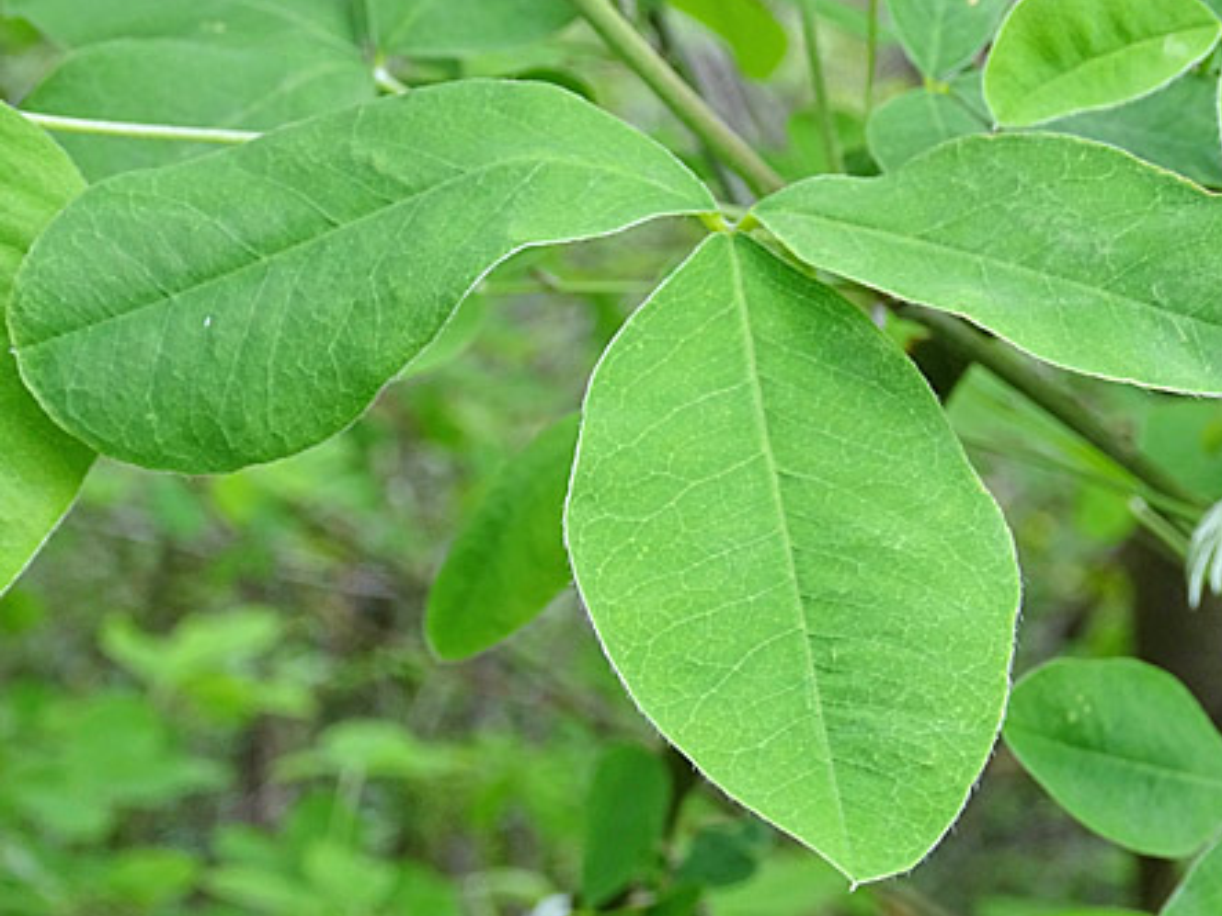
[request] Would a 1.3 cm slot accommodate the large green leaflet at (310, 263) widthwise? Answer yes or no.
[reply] No.
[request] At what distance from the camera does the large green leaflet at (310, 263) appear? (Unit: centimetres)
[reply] 19.7 cm.
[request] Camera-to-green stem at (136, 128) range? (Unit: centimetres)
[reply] 22.8 cm.
